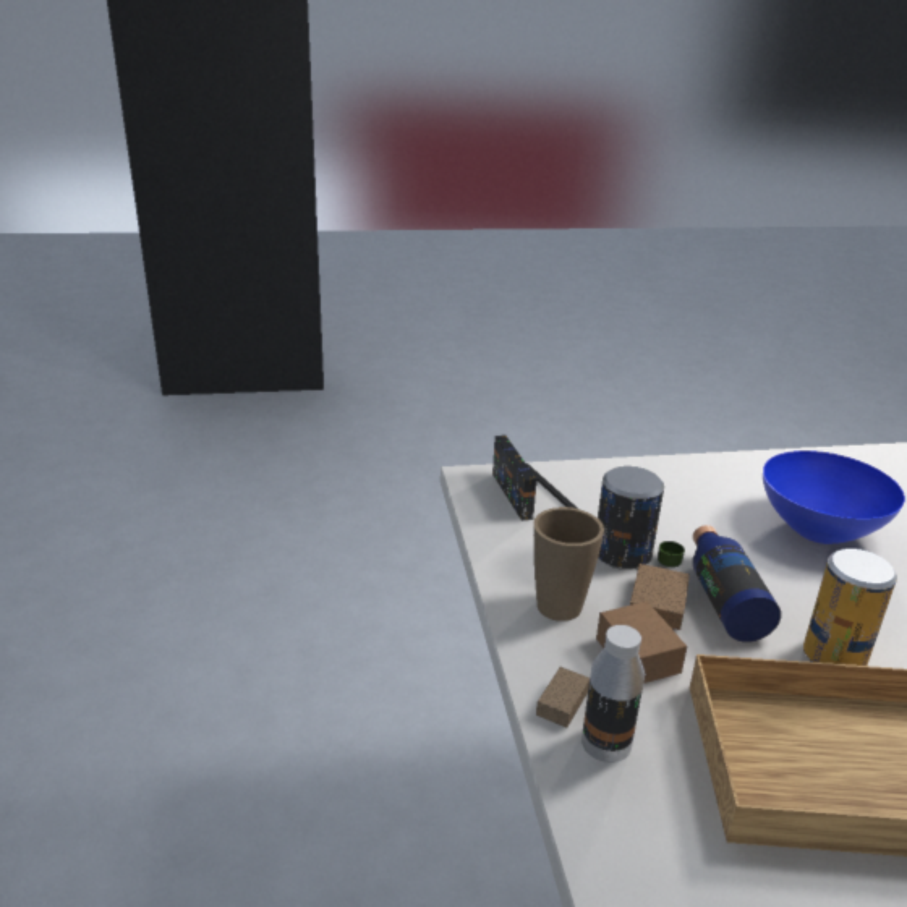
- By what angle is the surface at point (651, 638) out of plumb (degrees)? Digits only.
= 90
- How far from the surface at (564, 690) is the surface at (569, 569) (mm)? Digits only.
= 134
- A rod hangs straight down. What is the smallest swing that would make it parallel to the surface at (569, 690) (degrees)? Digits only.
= 89
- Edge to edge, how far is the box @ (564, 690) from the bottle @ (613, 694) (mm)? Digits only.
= 15
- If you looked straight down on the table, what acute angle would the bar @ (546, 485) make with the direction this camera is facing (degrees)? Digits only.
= 27
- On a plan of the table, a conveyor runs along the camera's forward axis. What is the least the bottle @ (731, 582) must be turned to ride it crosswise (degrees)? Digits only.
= 86
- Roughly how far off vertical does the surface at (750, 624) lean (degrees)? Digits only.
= 0
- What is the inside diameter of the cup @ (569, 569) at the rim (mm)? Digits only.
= 68
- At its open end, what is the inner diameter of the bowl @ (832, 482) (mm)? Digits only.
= 171
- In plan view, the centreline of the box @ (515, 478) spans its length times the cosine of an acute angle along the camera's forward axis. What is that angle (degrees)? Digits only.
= 17
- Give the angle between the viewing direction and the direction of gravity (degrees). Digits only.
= 61
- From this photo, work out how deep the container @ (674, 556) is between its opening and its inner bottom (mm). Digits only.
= 14
